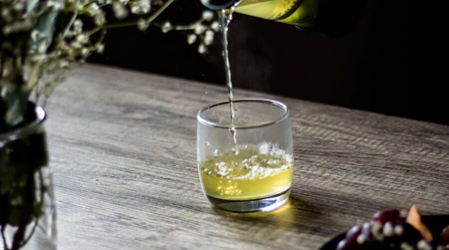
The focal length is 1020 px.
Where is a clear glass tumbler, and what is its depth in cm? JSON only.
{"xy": [247, 157], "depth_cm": 84.9}
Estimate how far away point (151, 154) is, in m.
0.98
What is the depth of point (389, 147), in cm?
97.0
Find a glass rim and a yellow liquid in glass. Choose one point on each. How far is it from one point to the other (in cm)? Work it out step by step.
Glass rim: pixel (244, 100), depth ≈ 89.1 cm
Yellow liquid in glass: pixel (247, 173), depth ≈ 83.6 cm
Gap in the image plane ≈ 6.1 cm
Depth gap = 89.1 - 83.6 = 5.5 cm
Total distance = sqrt(gap in the image plane^2 + depth gap^2) = sqrt(6.1^2 + 5.5^2) = 8.2 cm
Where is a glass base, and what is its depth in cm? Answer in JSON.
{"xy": [251, 203], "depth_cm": 84.6}
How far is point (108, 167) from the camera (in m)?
0.96
